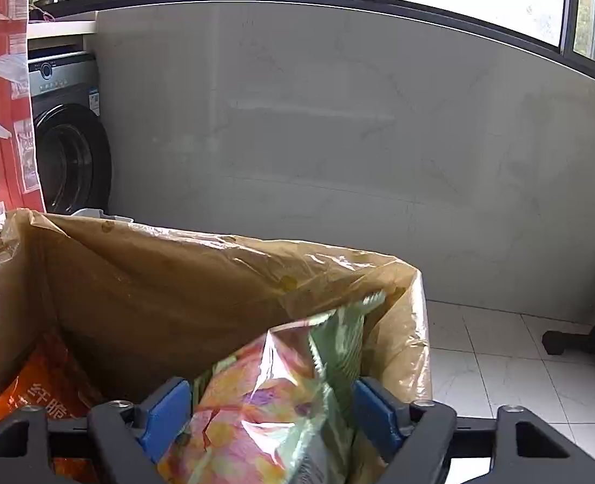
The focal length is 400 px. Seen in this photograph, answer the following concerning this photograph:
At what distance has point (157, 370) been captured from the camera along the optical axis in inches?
11.24

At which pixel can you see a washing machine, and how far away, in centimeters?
(70, 145), 110.6 centimeters

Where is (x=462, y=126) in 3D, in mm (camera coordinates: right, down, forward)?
(533, -380, 1203)

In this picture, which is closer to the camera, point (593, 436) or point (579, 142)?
point (593, 436)

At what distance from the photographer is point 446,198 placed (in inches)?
51.96

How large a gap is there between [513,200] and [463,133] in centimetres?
31.1

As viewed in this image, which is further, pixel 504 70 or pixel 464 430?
pixel 504 70

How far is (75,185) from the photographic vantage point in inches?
46.33

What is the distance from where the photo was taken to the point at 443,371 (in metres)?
1.151

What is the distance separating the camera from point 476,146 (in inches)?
48.20

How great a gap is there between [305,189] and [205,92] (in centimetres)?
46.5

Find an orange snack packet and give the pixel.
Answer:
[40,394]

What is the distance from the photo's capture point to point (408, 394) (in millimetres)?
131

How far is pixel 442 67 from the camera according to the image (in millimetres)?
1126

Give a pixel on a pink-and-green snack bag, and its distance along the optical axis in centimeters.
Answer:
[272,416], 11.1 centimeters

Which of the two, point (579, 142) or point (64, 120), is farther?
point (579, 142)

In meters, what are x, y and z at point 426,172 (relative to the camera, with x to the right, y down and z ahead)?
(0.429, -0.234, 1.291)

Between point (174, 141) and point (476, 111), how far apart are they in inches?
39.53

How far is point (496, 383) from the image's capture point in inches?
43.85

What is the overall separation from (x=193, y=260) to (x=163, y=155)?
1201 mm
